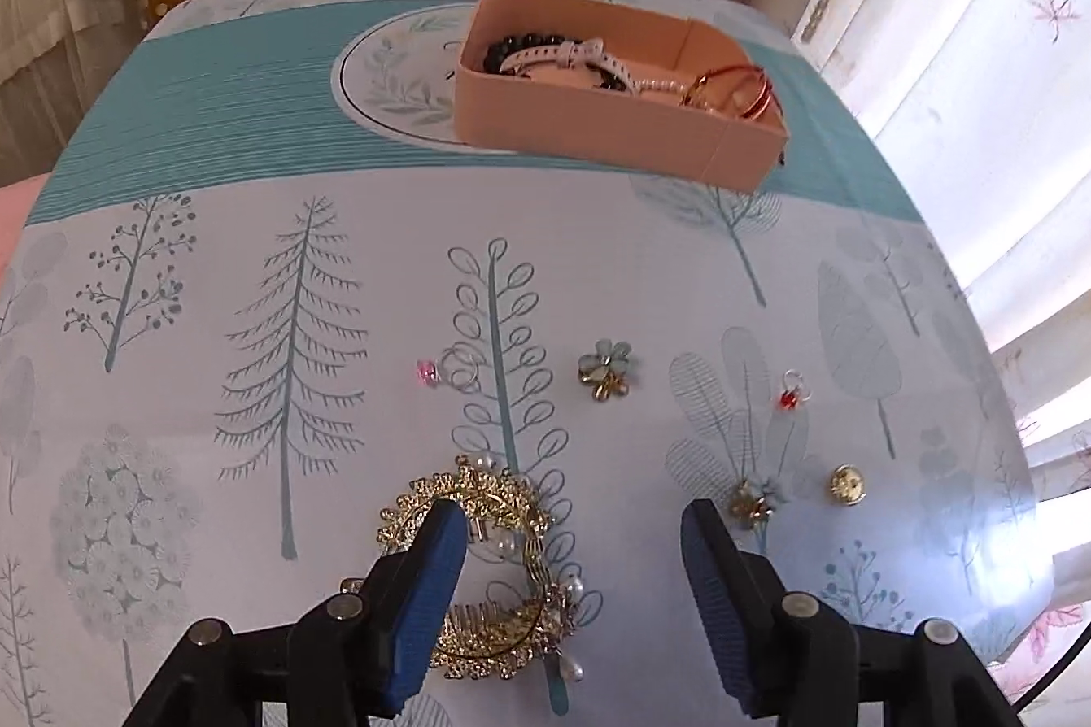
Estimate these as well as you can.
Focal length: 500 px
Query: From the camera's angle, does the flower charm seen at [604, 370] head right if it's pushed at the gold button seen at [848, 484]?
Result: Yes
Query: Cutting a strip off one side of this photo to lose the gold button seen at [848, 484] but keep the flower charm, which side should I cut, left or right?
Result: Right
